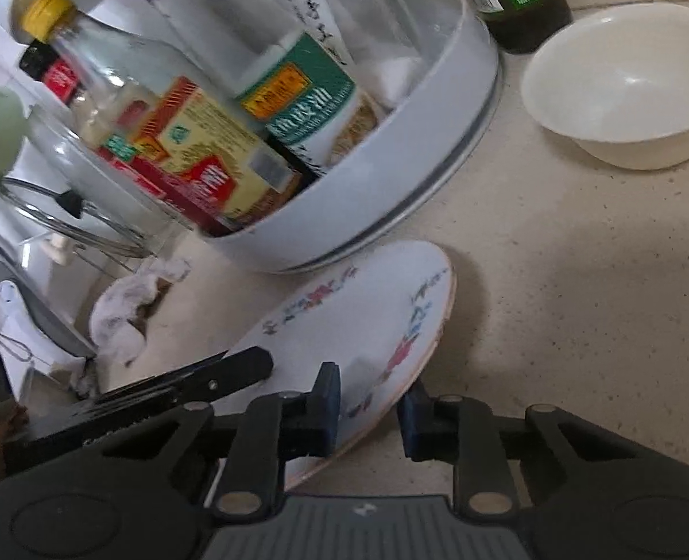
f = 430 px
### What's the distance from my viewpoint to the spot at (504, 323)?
The camera's distance to the spot at (504, 323) comes out to 17.8 cm.

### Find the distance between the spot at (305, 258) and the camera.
The camera is separated from the spot at (305, 258) by 27.9 cm.

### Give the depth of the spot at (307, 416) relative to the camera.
The picture puts the spot at (307, 416) at a depth of 10.0 cm.

